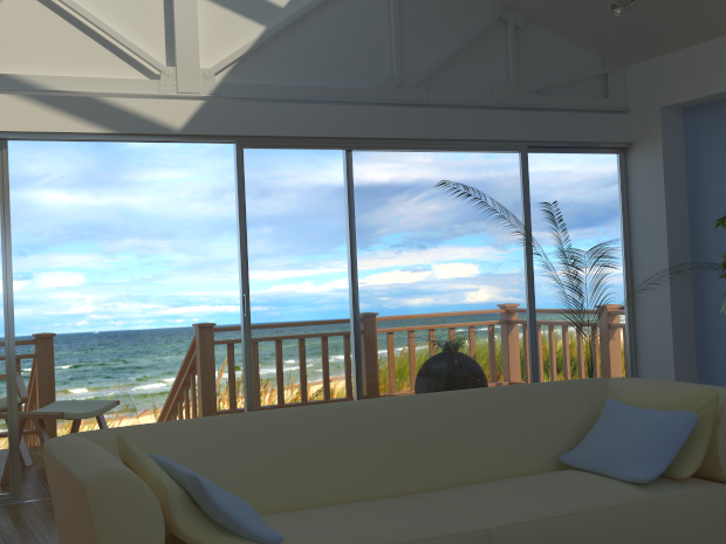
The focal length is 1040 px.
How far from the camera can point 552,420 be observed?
13.6ft

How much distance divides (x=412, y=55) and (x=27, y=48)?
239cm

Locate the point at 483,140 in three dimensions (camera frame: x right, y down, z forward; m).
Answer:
(0.80, -0.87, 6.88)

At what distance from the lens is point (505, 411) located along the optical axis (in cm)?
410

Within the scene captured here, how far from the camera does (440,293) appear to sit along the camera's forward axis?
6.75 meters

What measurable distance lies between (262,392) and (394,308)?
1.00 metres

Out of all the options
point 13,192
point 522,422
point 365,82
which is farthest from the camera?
point 13,192

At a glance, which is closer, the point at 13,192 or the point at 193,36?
the point at 193,36

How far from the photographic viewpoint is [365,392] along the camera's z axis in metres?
6.52

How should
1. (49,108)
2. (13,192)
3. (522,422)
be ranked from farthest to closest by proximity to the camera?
(13,192) → (49,108) → (522,422)

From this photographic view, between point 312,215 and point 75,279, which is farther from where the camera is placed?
point 75,279

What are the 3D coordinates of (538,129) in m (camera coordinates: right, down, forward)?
(1.19, -0.97, 7.01)

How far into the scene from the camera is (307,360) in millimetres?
6366

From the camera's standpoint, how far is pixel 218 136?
6.14m

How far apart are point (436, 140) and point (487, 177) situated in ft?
1.51

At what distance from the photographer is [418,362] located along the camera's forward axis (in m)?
6.68

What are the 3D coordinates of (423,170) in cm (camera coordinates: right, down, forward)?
(39, -66, 672)

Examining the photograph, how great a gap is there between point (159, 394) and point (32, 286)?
1954 millimetres

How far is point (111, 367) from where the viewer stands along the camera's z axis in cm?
1238

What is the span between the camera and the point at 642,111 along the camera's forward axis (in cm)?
724

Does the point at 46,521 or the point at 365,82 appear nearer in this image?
the point at 46,521

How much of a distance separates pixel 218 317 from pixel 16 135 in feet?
23.5

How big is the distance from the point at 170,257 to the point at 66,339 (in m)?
1.53
